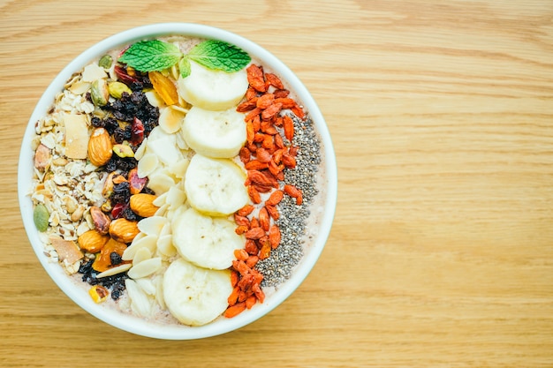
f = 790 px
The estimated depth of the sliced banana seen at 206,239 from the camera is 399 mm.
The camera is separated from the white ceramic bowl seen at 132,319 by 407 mm.
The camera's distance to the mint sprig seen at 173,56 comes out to 402 mm.
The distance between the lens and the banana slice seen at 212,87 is 401 mm.
